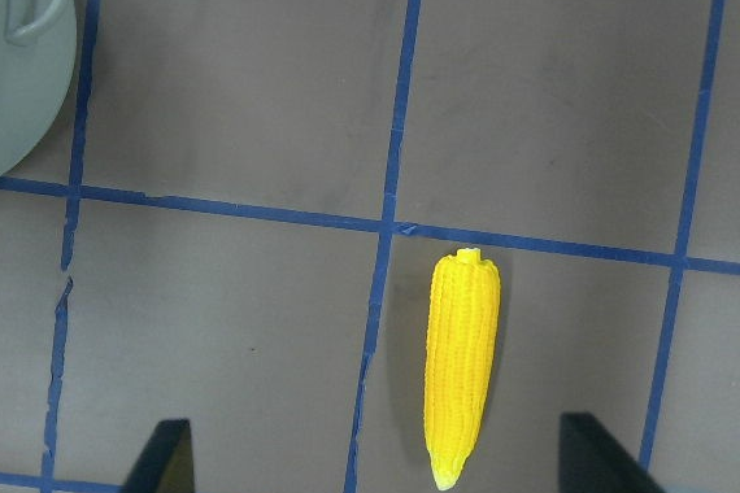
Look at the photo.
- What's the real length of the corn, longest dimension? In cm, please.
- 18.6cm
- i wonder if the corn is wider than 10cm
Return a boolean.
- false
